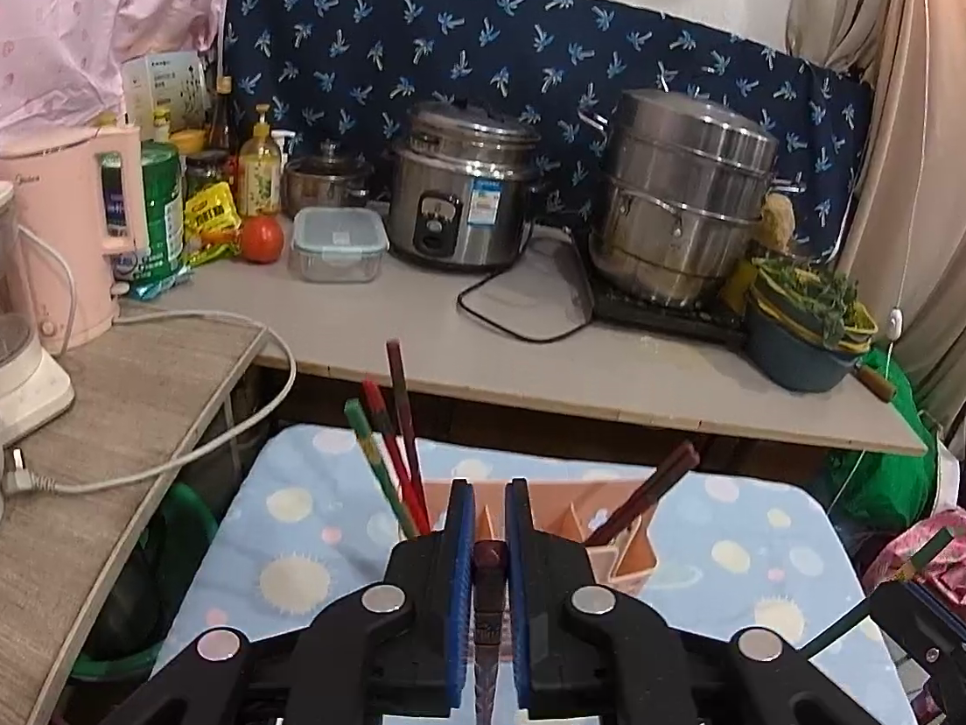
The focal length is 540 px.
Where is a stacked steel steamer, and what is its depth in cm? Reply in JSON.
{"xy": [689, 198], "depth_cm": 72.8}
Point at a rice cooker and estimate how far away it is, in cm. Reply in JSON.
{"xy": [462, 198], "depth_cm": 82.4}
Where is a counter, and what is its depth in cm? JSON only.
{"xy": [488, 355], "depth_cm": 70.7}
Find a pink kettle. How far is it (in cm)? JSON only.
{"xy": [77, 224], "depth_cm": 46.1}
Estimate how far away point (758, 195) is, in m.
0.739
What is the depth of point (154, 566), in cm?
58.3
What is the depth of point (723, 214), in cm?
73.7
